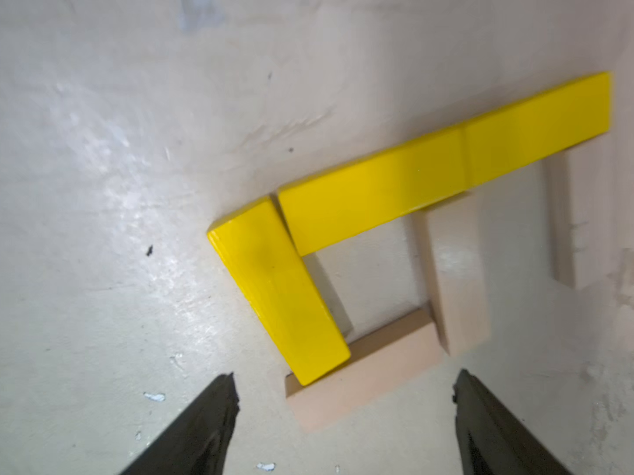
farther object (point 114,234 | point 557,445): point 557,445
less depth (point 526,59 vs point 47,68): point 47,68
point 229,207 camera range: 14.0 cm
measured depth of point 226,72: 12.5 cm
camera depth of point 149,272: 14.2 cm
